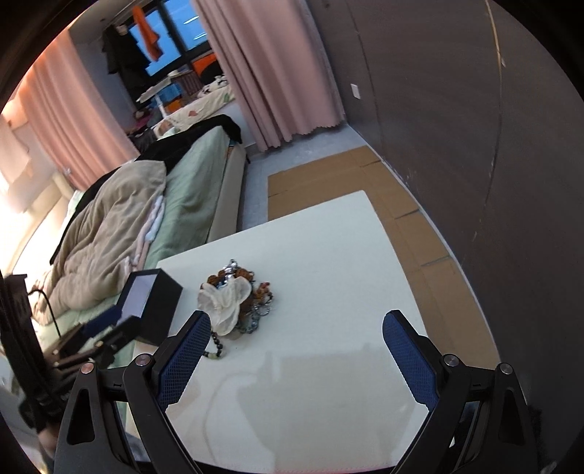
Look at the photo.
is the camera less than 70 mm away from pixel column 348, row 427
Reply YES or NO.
NO.

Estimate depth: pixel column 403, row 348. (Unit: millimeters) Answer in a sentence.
Pixel column 403, row 348 appears at a camera distance of 83 mm.

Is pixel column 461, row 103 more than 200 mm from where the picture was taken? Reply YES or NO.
YES.

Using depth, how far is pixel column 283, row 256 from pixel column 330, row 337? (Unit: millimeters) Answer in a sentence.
The distance separating pixel column 283, row 256 and pixel column 330, row 337 is roughly 136 mm.

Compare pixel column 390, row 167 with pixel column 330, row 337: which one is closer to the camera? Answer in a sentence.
Depth-wise, of pixel column 390, row 167 and pixel column 330, row 337, the nearer is pixel column 330, row 337.

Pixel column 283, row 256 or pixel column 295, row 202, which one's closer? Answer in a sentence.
Comparing pixel column 295, row 202 with pixel column 283, row 256, the nearer to the camera is pixel column 283, row 256.

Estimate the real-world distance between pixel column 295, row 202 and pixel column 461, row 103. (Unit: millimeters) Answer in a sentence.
The 3D distance between pixel column 295, row 202 and pixel column 461, row 103 comes to 891 mm.

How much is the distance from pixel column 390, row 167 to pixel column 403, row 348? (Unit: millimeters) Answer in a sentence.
Measured in 3D, the distance from pixel column 390, row 167 to pixel column 403, row 348 is 1180 mm.

